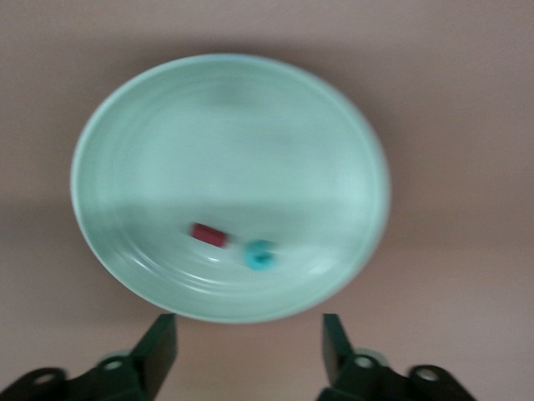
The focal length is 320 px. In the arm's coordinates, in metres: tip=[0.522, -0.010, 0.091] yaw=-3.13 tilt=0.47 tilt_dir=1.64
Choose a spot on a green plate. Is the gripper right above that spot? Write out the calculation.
Green plate: pixel (239, 145)
Where the gripper would land: (250, 222)
Error right in the image ~ -0.004 m
Error up in the image ~ 0.060 m
Image right, in the arm's axes = (cos(yaw), sin(yaw)) = (cos(-3.13), sin(-3.13)) = (-1.000, -0.012)
Image up, in the arm's axes = (-sin(yaw), cos(yaw)) = (0.012, -1.000)
Move = error right * image right + error up * image up = -0.004 * (-1.000, -0.012) + 0.060 * (0.012, -1.000) = (0.005, -0.060) m
New position = tip + move = (0.522, -0.010) + (0.005, -0.060) = (0.527, -0.070) m
Distance to move = sqrt(0.005**2 + (-0.060)**2) = 0.060 m
Lined up (within 0.02 m)? 0.060 >= 0.02, so no
